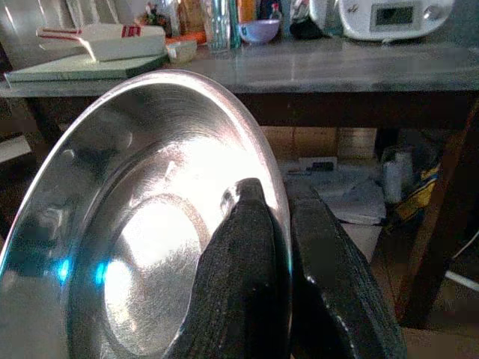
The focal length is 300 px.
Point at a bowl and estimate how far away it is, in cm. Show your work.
Position in the image: (260, 31)
Opposite edges: (239, 31), (277, 31)
Span in pixels = 277 - 239 = 38 px
True span ≈ 11.9 cm
Distance = focal length * true span / span in pixels = 300 * 11.9 / 38 = 93.9 cm
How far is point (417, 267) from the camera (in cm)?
72.4
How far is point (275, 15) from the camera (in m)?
1.014
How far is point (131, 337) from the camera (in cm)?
13.5
